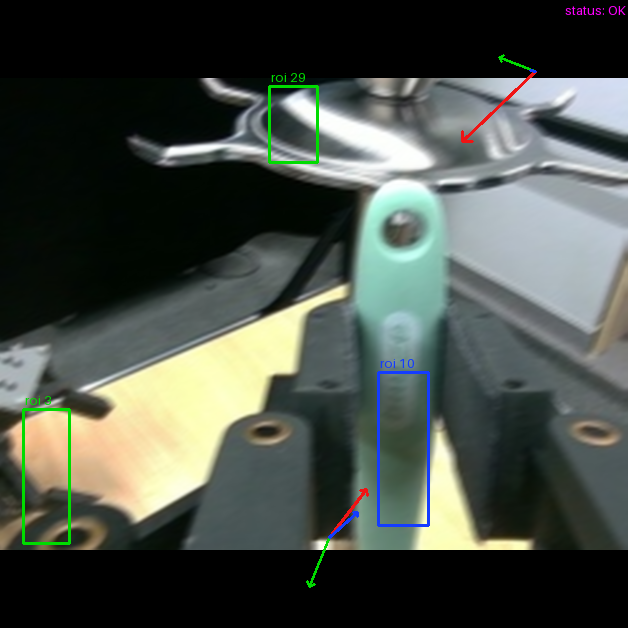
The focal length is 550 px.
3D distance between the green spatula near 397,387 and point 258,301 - 1.736 metres
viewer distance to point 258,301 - 1.828 metres
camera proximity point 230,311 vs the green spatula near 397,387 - the green spatula near 397,387
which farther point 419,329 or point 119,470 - point 119,470
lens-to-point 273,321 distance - 0.728 metres
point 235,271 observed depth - 1.968 metres
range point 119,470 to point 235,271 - 1.465 metres
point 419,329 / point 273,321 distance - 0.635 metres
